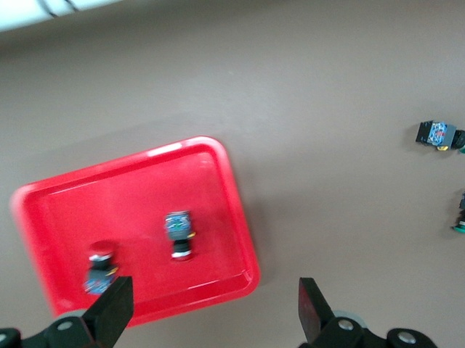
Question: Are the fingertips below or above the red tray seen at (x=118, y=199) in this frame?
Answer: The fingertips appear below the red tray seen at (x=118, y=199) in the frame.

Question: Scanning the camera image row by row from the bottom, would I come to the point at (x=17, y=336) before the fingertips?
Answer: Yes.

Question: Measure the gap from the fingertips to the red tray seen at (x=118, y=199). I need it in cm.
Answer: Looks like 33.8 centimeters.

